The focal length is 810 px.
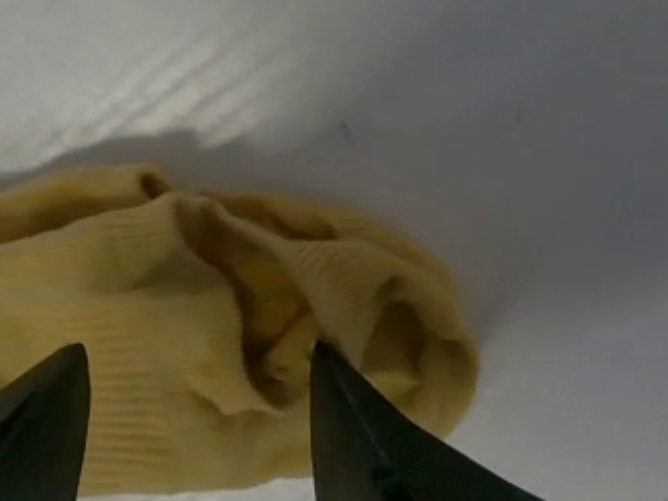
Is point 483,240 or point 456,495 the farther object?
point 483,240

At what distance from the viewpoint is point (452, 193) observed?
154 mm

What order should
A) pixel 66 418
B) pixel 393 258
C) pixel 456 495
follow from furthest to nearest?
pixel 393 258 → pixel 66 418 → pixel 456 495

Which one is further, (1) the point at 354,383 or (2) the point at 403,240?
(2) the point at 403,240

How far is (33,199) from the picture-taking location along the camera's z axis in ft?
0.518

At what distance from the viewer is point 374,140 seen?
153 millimetres

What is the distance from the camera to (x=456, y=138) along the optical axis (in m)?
0.150

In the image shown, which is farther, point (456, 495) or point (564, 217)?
point (564, 217)

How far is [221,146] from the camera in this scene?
15.8cm

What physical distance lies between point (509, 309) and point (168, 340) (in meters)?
0.066

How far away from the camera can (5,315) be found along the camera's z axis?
0.518ft

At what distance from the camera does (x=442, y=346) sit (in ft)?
0.503

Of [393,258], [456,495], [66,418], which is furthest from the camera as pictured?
[393,258]

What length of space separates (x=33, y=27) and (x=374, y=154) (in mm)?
73

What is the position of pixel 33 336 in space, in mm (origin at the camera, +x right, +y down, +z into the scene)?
(-62, 18, 160)

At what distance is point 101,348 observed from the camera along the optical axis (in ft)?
0.517

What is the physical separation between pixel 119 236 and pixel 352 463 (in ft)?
0.226

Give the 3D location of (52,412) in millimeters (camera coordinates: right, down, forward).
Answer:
(-42, 24, 114)

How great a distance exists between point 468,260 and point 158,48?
7.2cm

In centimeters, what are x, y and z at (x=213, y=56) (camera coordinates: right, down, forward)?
(-2.3, -3.7, 15.2)

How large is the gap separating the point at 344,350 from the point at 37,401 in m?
0.058

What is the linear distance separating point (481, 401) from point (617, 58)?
0.232 feet

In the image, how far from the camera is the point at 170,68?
154 mm
